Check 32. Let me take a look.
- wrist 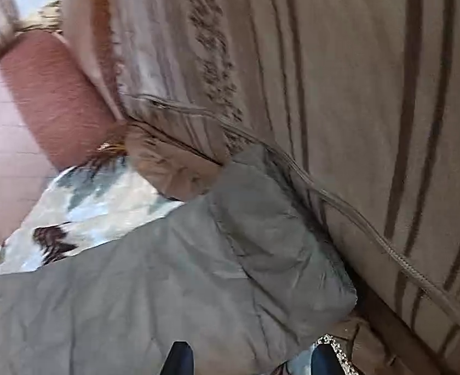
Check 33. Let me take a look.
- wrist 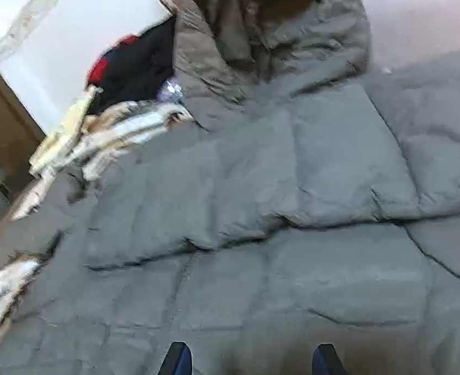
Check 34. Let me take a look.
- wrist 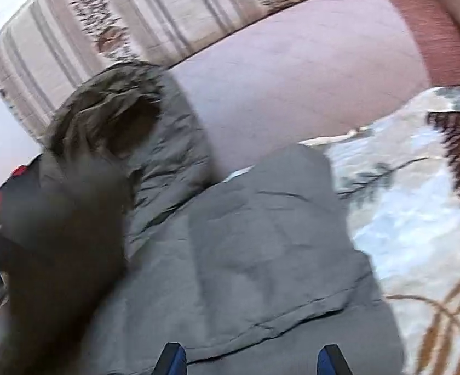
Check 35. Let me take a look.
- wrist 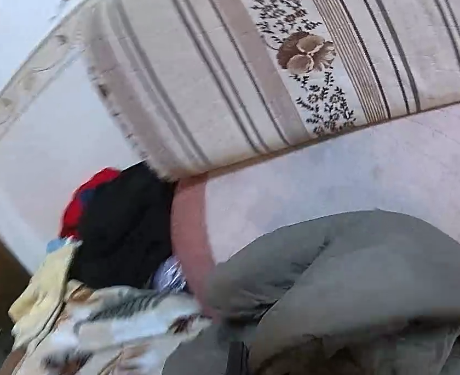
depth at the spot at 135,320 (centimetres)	51
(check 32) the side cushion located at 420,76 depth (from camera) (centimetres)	11
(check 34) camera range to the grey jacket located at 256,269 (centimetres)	21
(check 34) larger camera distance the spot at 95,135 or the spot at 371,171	spot at 95,135
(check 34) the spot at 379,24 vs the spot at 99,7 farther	spot at 99,7
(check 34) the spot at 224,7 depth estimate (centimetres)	52
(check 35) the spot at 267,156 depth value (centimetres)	43
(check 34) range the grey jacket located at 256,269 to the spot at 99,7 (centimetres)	57
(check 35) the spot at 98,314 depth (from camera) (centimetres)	56
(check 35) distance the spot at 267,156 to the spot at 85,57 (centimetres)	30
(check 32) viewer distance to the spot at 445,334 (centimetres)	14
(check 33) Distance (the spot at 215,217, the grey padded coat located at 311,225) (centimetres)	7
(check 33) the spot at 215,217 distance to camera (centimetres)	23
